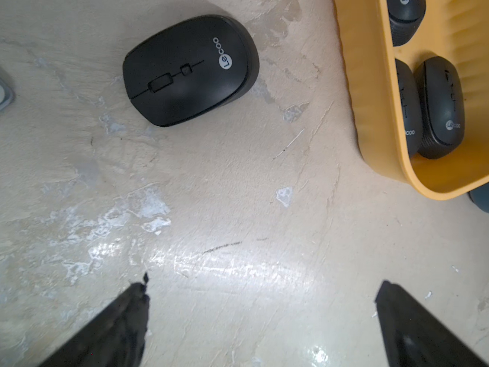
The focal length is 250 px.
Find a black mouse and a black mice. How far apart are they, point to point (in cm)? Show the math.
Black mouse: at (437, 76), depth ≈ 24.8 cm
Black mice: at (192, 69), depth ≈ 16.6 cm
Offset across the image ≈ 21.9 cm
Depth offset = 24.8 - 16.6 = 8.2 cm
Distance = √(offset across the image² + depth offset²) = √(21.9² + 8.2²) = 23.4 cm
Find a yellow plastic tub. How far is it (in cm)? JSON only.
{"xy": [472, 29], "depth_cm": 25.1}
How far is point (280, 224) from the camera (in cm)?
22.4
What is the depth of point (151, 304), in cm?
19.0
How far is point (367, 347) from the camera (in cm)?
26.5
